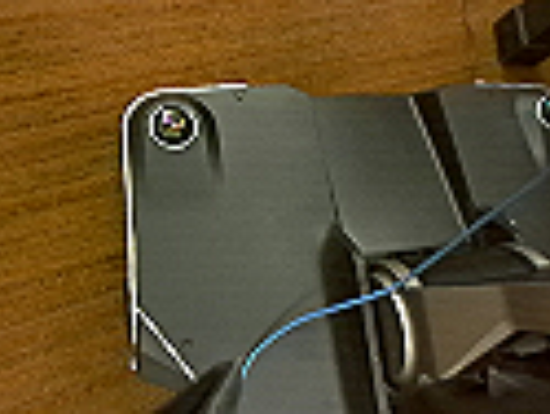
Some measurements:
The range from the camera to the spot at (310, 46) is 81.1 centimetres.
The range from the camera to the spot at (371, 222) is 49.8 centimetres.
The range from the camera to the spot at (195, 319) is 40.3 centimetres.
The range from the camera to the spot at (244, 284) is 41.9 centimetres.
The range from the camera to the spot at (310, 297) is 42.0 centimetres.
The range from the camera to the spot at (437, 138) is 55.5 centimetres.
